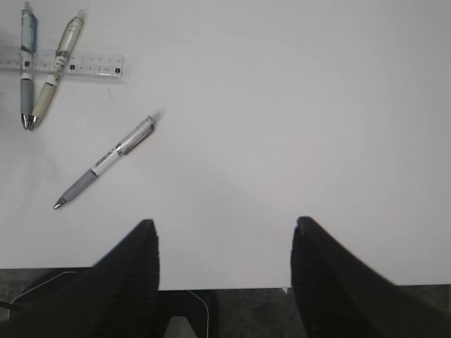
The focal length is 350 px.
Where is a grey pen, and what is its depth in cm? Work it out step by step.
Position in the image: (105, 163)
Endpoints: (55, 209), (160, 114)
Span in the image = √((160 − 55)² + (209 − 114)²) = 142 px
Physical span ≈ 15.0 cm
Depth = focal length × physical span ÷ span in the image = 350 × 15.0 ÷ 142 = 37.0 cm
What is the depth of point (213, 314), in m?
1.054
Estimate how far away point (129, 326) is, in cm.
8.7
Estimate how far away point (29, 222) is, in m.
0.369
